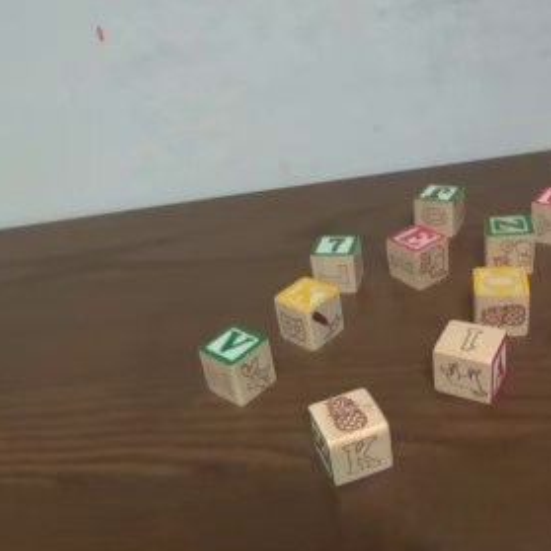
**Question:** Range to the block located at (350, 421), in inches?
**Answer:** About 11.8 in.

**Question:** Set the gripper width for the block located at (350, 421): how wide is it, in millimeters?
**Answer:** About 35 mm.

